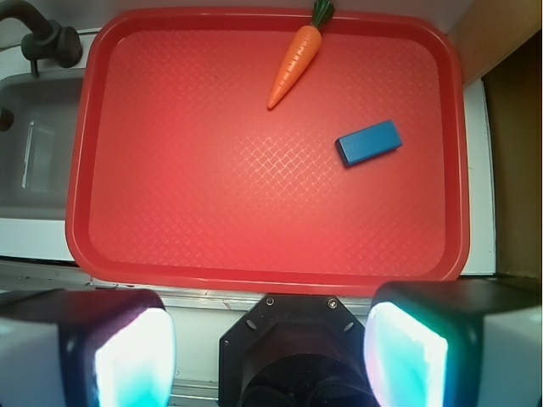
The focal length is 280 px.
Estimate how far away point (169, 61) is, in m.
0.33
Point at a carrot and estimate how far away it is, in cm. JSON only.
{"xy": [294, 66], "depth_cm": 30.9}
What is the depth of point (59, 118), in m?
0.34
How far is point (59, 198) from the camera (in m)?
0.34
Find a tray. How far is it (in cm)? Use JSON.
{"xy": [212, 170], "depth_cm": 31.5}
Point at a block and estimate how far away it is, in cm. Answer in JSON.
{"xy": [368, 142], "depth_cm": 30.1}
